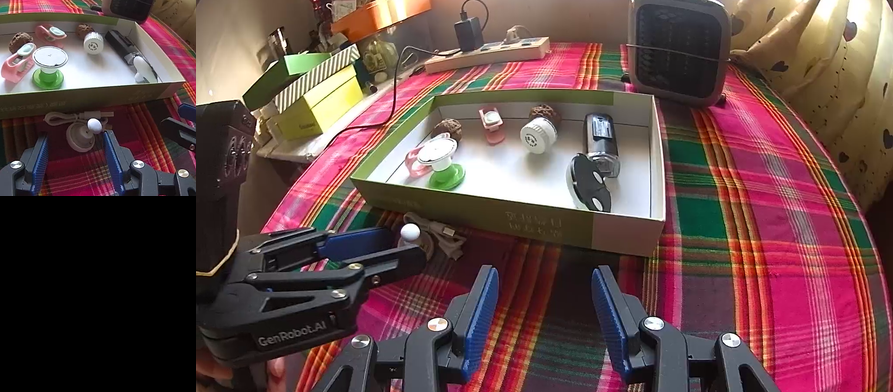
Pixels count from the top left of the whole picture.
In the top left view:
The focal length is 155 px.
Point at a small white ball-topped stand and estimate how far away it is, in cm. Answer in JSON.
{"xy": [80, 138], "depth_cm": 11.6}
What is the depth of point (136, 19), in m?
0.302
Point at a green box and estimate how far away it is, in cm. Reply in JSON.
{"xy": [51, 106], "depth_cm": 12.9}
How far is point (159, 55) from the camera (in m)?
0.204
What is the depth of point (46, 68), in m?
0.133
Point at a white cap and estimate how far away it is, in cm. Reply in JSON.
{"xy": [93, 43], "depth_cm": 19.4}
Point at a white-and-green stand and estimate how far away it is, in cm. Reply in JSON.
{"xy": [49, 68], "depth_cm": 13.2}
